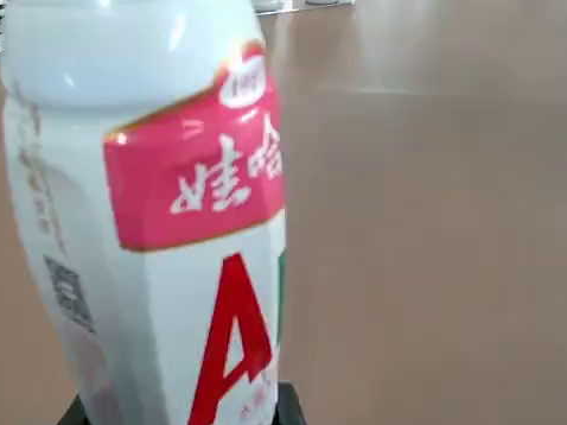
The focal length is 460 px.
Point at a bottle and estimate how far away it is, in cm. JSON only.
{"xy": [144, 157], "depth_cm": 6.5}
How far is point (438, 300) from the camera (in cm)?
24.9
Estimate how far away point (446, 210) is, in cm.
31.2
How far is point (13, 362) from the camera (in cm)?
22.9
